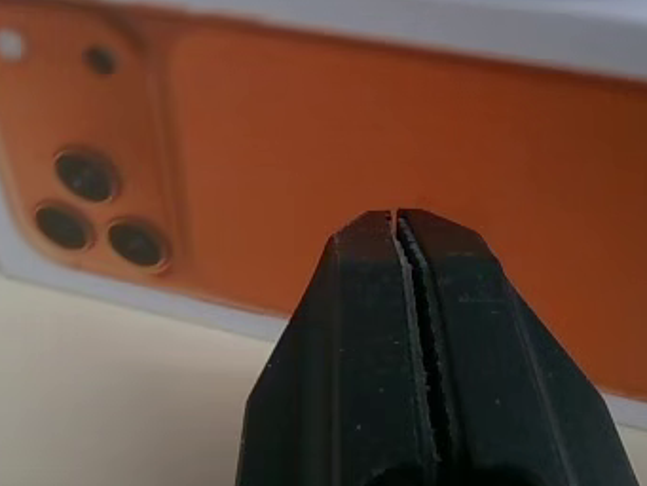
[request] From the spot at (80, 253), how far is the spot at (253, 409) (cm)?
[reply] 12.1 cm
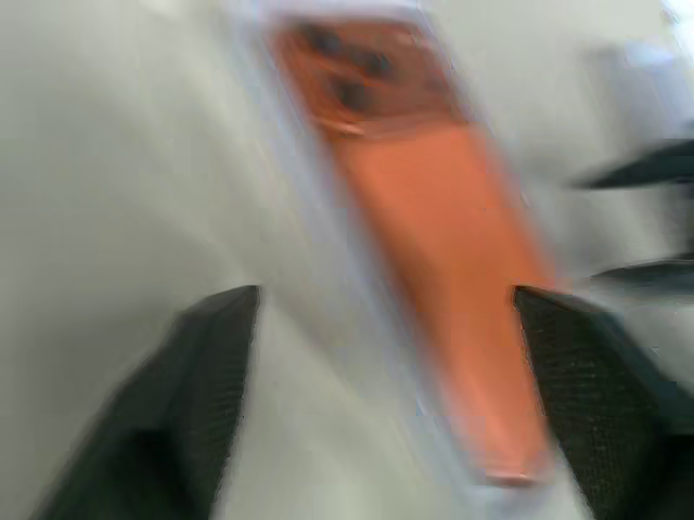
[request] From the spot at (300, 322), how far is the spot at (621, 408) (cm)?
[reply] 8.5 cm
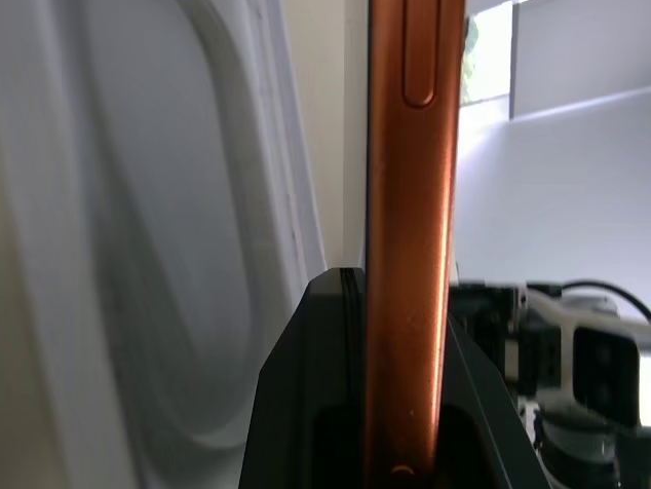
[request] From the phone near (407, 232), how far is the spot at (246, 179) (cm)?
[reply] 12.4 cm
